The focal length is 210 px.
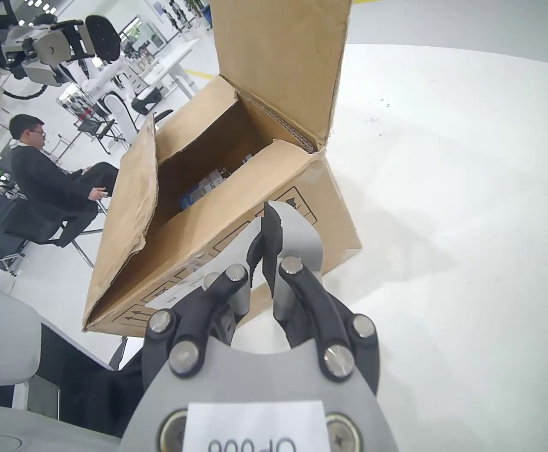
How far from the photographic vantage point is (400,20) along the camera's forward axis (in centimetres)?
140.6

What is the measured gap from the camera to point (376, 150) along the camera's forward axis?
29.5 cm

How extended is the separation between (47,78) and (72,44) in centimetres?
10.7

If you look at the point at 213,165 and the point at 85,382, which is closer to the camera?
the point at 213,165

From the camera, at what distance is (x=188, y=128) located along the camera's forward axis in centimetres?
29.2

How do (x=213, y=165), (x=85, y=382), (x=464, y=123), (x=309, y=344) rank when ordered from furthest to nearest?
(x=85, y=382) → (x=213, y=165) → (x=464, y=123) → (x=309, y=344)

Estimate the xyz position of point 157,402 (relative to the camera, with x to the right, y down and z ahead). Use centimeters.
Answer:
(-2.7, 4.6, 5.0)

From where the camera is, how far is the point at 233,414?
4.8 centimetres

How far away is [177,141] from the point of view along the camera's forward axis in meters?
0.29

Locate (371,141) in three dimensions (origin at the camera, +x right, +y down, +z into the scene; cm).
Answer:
(16.3, -12.1, 30.6)

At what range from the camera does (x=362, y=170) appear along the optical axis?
29.2 centimetres

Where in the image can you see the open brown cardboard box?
(256, 182)

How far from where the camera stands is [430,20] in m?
1.24

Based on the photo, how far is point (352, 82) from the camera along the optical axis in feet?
1.29

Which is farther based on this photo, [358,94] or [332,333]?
[358,94]

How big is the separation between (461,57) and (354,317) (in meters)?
0.46

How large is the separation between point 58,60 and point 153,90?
4745mm

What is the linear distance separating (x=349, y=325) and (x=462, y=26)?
6.591 ft
